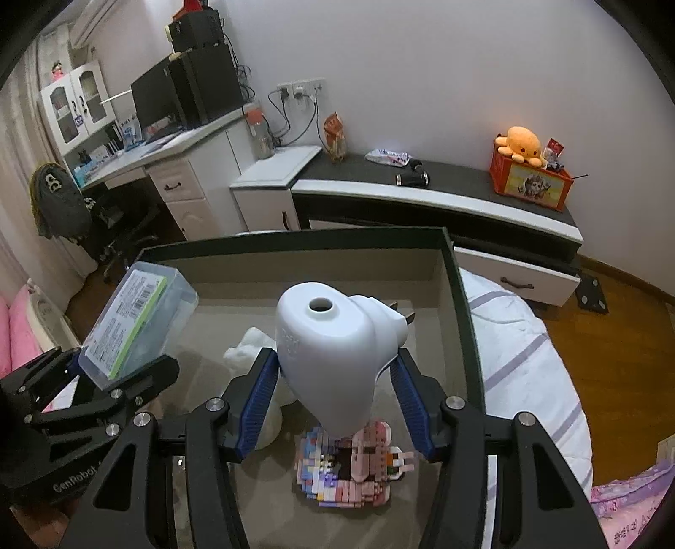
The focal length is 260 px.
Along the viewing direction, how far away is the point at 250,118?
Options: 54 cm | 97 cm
97 cm
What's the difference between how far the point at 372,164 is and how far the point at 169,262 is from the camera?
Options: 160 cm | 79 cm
79 cm
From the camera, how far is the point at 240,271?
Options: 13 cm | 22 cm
22 cm
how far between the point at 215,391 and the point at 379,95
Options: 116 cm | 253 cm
116 cm
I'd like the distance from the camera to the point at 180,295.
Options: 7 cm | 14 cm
14 cm
